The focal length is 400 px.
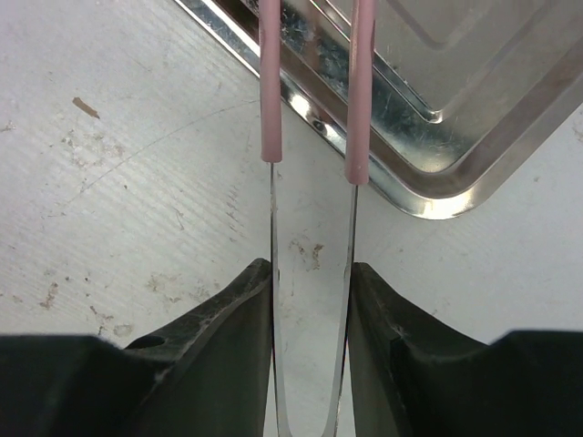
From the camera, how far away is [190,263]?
204mm

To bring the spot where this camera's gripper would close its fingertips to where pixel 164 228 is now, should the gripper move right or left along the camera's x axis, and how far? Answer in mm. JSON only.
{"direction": "left", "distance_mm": 69}

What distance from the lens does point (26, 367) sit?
0.03m

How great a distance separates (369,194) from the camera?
199 mm

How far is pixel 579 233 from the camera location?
21.2cm

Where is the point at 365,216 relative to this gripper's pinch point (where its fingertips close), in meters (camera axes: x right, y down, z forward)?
(0.031, -0.019, 0.053)

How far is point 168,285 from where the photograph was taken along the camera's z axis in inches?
8.14

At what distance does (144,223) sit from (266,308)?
0.12 meters

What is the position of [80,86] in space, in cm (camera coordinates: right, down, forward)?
(-9.1, -5.8, 17.7)

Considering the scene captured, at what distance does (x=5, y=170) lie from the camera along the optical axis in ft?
0.61

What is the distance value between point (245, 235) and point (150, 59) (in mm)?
90

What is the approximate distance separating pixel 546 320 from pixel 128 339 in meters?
0.24

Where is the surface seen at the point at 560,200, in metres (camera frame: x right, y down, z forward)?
(0.148, -0.010, 0.206)

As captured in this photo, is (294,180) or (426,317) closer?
(426,317)

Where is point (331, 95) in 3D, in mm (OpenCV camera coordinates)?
(19, -57, 182)

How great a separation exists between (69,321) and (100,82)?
0.12 m

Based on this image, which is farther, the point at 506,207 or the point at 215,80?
the point at 506,207

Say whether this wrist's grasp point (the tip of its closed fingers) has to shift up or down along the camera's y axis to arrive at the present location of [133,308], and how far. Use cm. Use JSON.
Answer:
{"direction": "down", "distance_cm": 2.8}

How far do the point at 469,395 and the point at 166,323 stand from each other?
0.655 feet

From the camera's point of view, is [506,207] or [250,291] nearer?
[250,291]

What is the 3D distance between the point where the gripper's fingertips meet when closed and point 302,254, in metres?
0.06

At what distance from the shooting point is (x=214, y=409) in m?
0.06

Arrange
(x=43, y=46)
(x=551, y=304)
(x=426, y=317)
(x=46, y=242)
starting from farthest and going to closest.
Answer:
(x=551, y=304) → (x=46, y=242) → (x=43, y=46) → (x=426, y=317)

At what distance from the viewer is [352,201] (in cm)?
19.9

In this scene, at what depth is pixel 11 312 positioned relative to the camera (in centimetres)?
20.6

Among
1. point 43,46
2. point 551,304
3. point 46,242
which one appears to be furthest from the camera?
point 551,304

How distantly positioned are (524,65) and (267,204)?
143 mm
